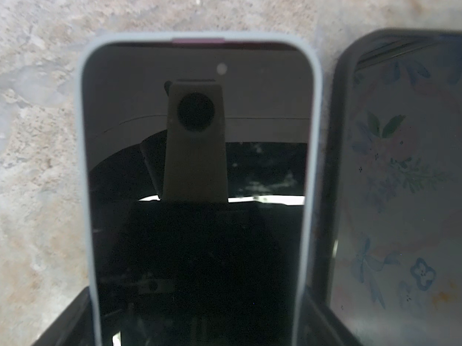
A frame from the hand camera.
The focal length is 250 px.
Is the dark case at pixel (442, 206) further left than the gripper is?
No

